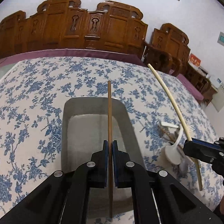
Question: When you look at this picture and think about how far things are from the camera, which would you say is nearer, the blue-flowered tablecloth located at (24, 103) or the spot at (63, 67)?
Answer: the blue-flowered tablecloth located at (24, 103)

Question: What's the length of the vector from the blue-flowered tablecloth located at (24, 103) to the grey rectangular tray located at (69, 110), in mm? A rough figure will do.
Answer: 158 mm

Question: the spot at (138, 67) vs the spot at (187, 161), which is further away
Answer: the spot at (138, 67)

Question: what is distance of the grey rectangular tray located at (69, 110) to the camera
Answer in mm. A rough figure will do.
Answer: 209 mm

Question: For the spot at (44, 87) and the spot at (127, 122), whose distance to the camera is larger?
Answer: the spot at (44, 87)

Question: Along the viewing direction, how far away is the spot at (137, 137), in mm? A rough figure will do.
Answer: 239 mm

